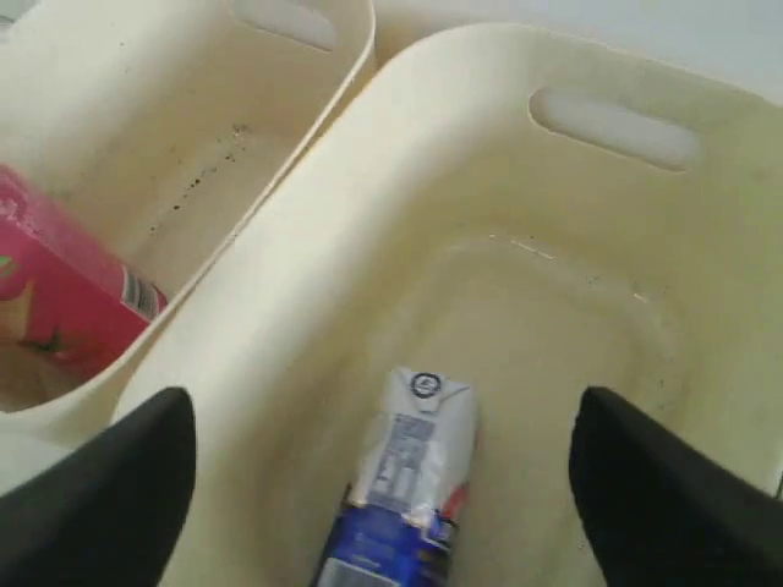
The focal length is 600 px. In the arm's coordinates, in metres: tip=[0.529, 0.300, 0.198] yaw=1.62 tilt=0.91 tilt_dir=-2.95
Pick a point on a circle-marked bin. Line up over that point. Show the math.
Circle-marked bin: at (159, 116)
Going straight down, the gripper lands at: (440, 529)
Gap right in the image ≈ -0.171 m
Gap up in the image ≈ 0.247 m
Image right, in the arm's axes = (cos(yaw), sin(yaw)) = (cos(1.62), sin(1.62)) = (-0.049, 0.999)
Image up, in the arm's axes = (-sin(yaw), cos(yaw)) = (-0.999, -0.049)
Move = gap right × image right + gap up × image up = -0.171 × (-0.049, 0.999) + 0.247 × (-0.999, -0.049) = (-0.238, -0.183) m
Goal = tip + move = (0.529, 0.300) + (-0.238, -0.183) = (0.291, 0.117) m
Length of the move = √((-0.238)² + (-0.183)²) = 0.300 m
Lined up before moving (within 0.02 m)? 0.300 ≥ 0.02, so no
